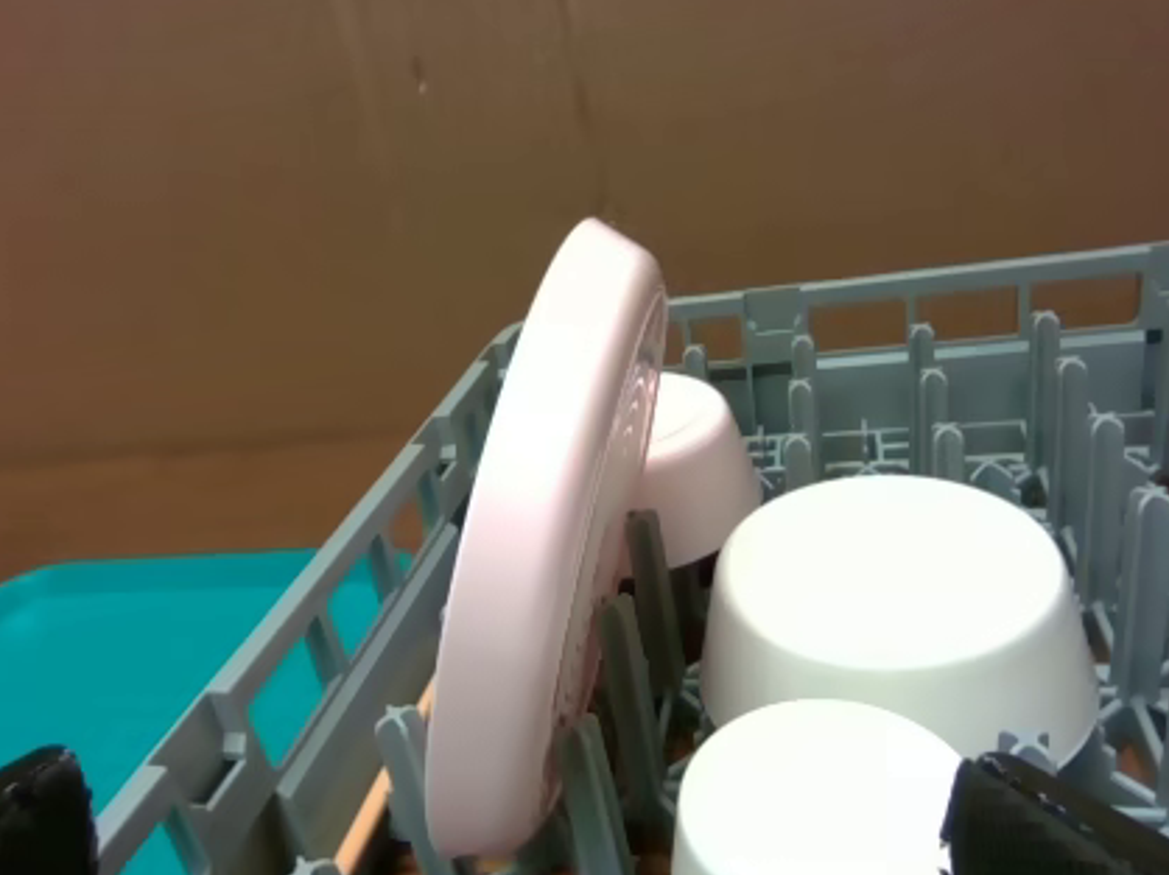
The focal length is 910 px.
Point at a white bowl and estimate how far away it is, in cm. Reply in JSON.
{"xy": [893, 605], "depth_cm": 24.5}
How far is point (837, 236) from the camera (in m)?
0.55
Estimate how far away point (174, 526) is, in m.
0.63
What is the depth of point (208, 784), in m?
0.26
